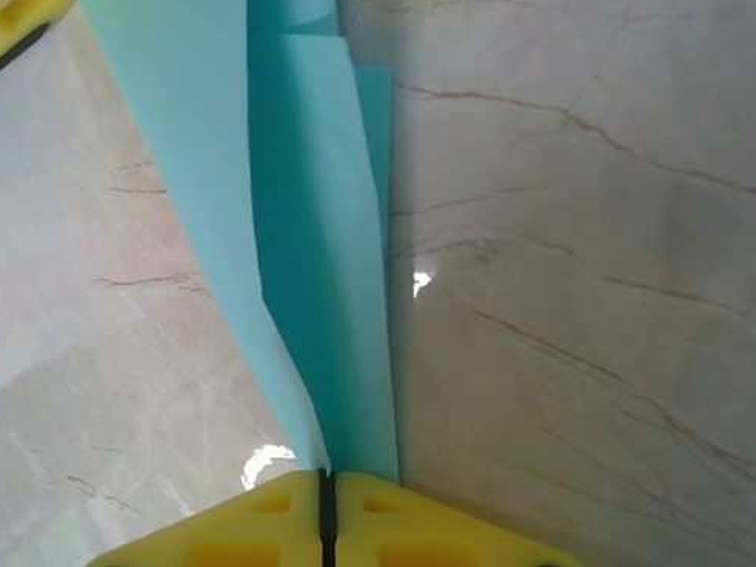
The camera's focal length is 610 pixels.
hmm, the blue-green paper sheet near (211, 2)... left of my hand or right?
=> Left
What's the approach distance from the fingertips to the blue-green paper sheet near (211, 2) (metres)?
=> Approximately 0.013m
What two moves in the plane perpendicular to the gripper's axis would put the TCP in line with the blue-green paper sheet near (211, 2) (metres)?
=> Left by 0.015m; up by 0.070m
